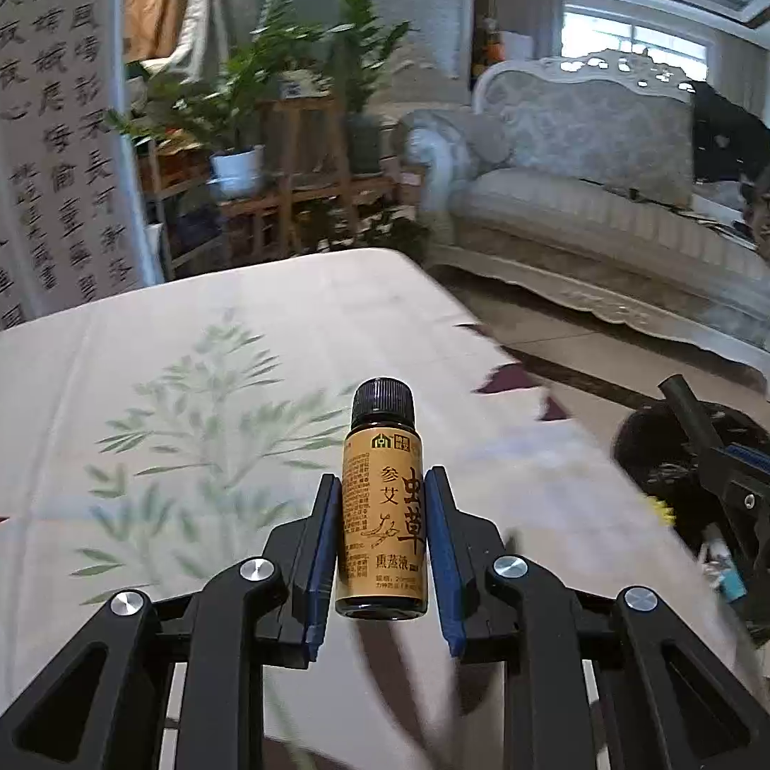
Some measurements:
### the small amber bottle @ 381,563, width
about 21 millimetres

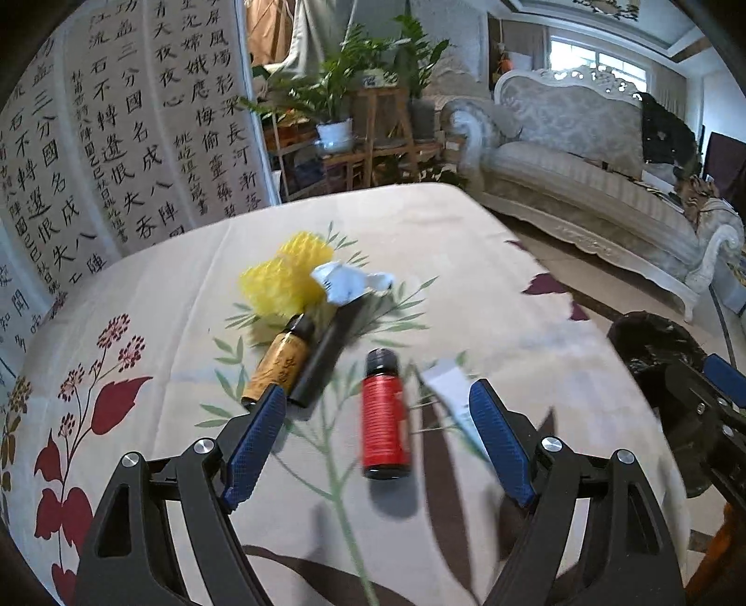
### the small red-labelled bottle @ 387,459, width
about 23 millimetres

